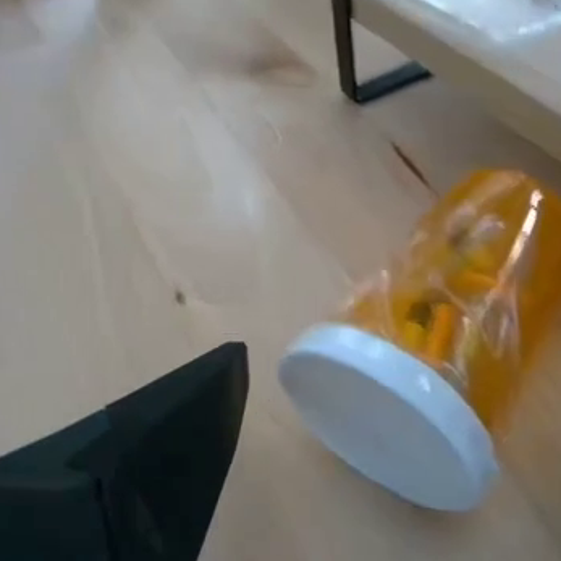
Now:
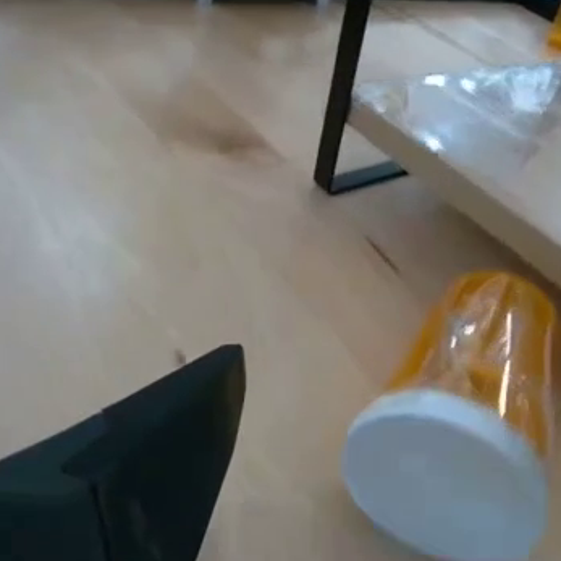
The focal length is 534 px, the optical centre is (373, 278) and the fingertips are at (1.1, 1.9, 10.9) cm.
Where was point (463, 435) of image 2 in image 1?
[383, 393]
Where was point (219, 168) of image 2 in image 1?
[246, 94]
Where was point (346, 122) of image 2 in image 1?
[351, 17]
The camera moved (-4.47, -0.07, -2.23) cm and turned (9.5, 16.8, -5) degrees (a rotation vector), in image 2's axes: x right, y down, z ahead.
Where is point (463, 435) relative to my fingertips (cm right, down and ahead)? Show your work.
Same point in image 1: (383, 393)
Lens distortion: small
With the camera's turn undone = (383, 393) rotated by (-9.5, -16.8, 5) degrees = (203, 491)
Parallax in x = 203 − 463 = -260 px
Pixels from centre = 203 − 373 = -170 px
Depth = (focal length × move right − pixels from centre × move ahead) ÷ parallax = (534 × (-4.47) − (-170) × (-2.23)) ÷ (-260) = (-2386.98 − 379.1) ÷ (-260) = -2766.08 ÷ (-260) = 10.6 cm
Right of the camera = (x − centre x) × depth ÷ focal length = (463 − 373) × 10.6 ÷ 534 = 1.8 cm
Down from the camera = (y − centre y) × depth ÷ focal length = (435 − 278) × 10.6 ÷ 534 = 3.1 cm
From the fingertips = (right, down, depth) − fingertips = (1.8, 3.1, 10.6) − (1.1, 1.9, 10.9) = (0.7, 1.2, -0.3) cm
Would closing now pinch that exact spot? maybe
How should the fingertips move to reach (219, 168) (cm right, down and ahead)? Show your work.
Same point in image 1: (246, 94)
Lens distortion: small
With the camera's turn undone = (246, 94) rotated by (-9.5, -16.8, 5) degrees = (88, 156)
Parallax in x = 88 − 219 = -131 px
Pixels from centre = 88 − 373 = -285 px
Depth = (focal length × move right − pixels from centre × move ahead) ÷ parallax = (534 × (-4.47) − (-285) × (-2.23)) ÷ (-131) = (-2386.98 − 635.55) ÷ (-131) = -3022.53 ÷ (-131) = 23.1 cm
Right of the camera = (x − centre x) × depth ÷ focal length = (219 − 373) × 23.1 ÷ 534 = -6.7 cm
Down from the camera = (y − centre y) × depth ÷ focal length = (168 − 278) × 23.1 ÷ 534 = -4.8 cm
From the fingertips = (right, down, depth) − fingertips = (-6.7, -4.8, 23.1) − (1.1, 1.9, 10.9) = (-7.8, -6.7, 12.2) cm
Would closing now pinch that exact spot? no
